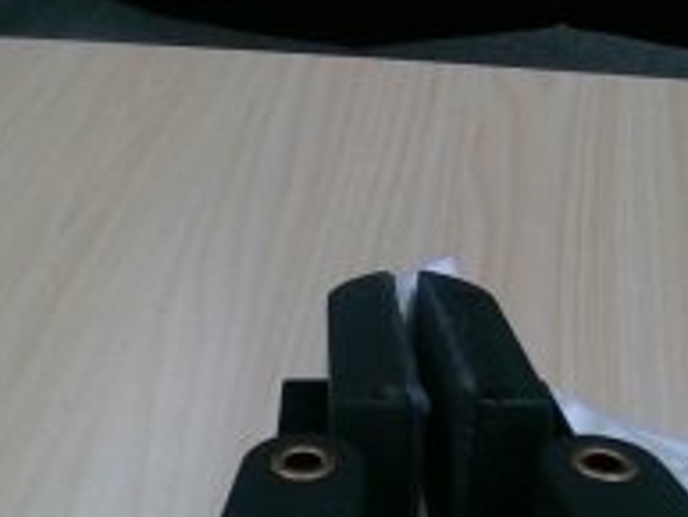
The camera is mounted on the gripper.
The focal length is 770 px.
Operator: How much distance separates the camera from the spot at pixel (493, 436) in m? Answer in a sentence.
Robot: The spot at pixel (493, 436) sits about 0.078 m away.
Operator: How much distance separates the camera from the spot at pixel (83, 187) in m? Answer in a sentence.
Robot: The spot at pixel (83, 187) sits about 0.336 m away.
Operator: How much distance separates the camera from the spot at pixel (304, 205) in m? Answer in a sentence.
Robot: The spot at pixel (304, 205) sits about 0.316 m away.
Operator: How much distance separates the camera from the spot at pixel (65, 336) in m? Answer in a sentence.
Robot: The spot at pixel (65, 336) sits about 0.283 m away.
Operator: How much distance separates the camera from the spot at pixel (376, 411) in m? Answer in a sentence.
Robot: The spot at pixel (376, 411) sits about 0.080 m away.
Operator: How much distance separates the camera from the spot at pixel (165, 397) in m? Answer in a sentence.
Robot: The spot at pixel (165, 397) sits about 0.262 m away.
Operator: How far back from the lens is the spot at pixel (240, 98) in m? Answer in a sentence.
Robot: The spot at pixel (240, 98) sits about 0.367 m away.
